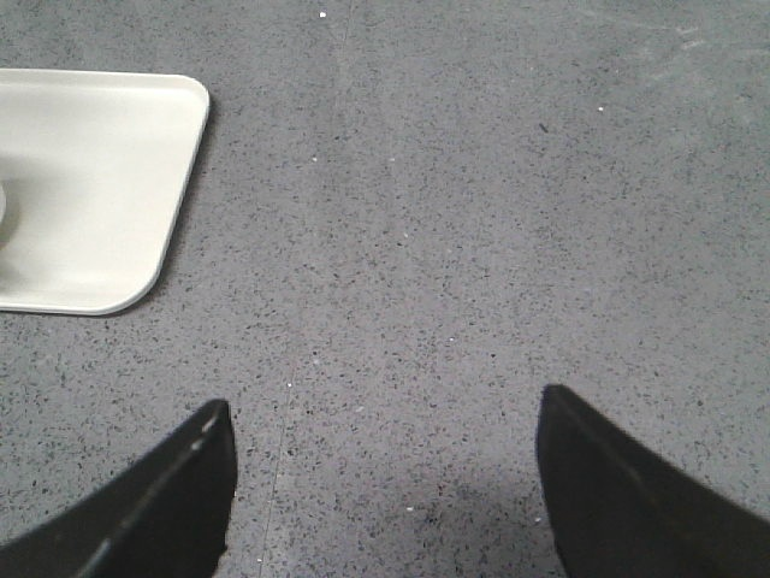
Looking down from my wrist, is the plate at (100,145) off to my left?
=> yes
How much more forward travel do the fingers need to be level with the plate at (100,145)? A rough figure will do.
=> approx. 0.36 meters
